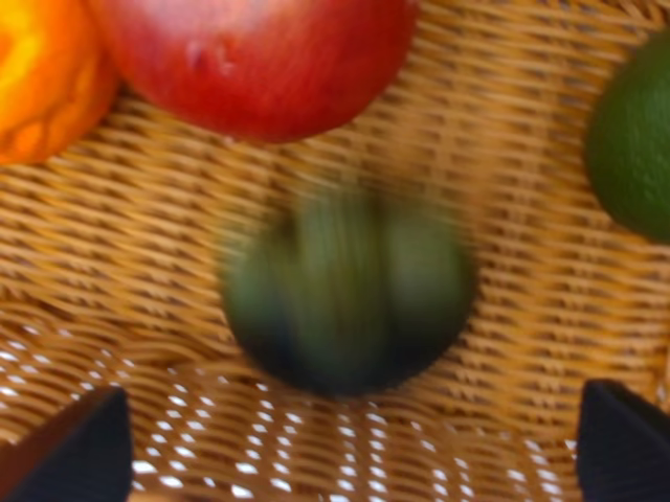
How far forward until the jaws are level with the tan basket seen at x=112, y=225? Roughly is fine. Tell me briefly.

105 mm.

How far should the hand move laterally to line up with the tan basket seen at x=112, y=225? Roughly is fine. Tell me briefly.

It comes to 75 mm left.

